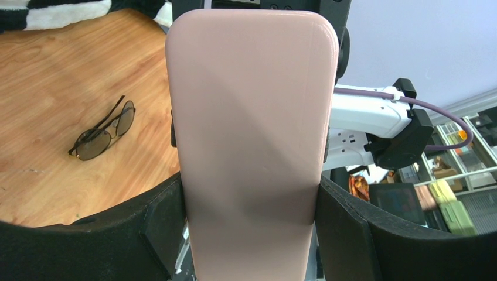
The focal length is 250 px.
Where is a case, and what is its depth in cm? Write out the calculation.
Location: (441, 190)
Endpoints: (436, 181), (446, 202)
Size in the image = sqrt((446 - 436)^2 + (202 - 181)^2) = 23 px
Real size ≈ 29.8 cm
Depth = focal length * real size / size in the image = 250 * 29.8 / 23 = 323.9 cm
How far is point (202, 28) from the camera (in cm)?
9.4
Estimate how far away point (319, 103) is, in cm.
10.5
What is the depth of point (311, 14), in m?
0.10
